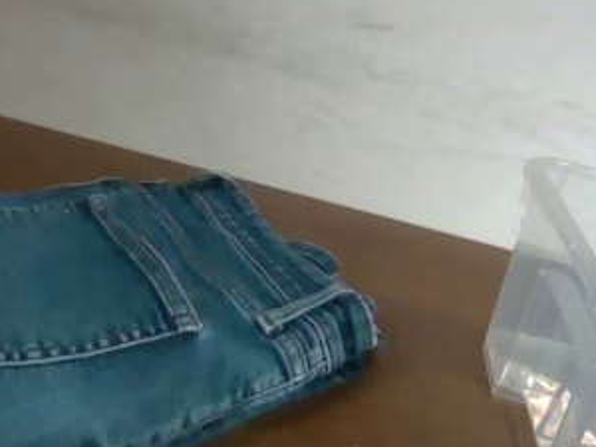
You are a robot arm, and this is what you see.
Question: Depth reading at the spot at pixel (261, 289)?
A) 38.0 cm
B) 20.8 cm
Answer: A

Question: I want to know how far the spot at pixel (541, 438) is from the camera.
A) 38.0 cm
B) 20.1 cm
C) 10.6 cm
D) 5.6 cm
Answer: A

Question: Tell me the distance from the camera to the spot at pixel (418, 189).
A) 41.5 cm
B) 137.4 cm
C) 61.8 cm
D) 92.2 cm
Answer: C

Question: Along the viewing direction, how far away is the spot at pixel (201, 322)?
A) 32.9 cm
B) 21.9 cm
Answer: A

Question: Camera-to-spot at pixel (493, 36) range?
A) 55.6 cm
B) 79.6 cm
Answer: A

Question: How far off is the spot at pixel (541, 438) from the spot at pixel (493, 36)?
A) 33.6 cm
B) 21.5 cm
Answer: A

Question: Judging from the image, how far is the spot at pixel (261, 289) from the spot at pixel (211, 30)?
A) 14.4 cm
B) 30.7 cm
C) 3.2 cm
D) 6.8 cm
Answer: B

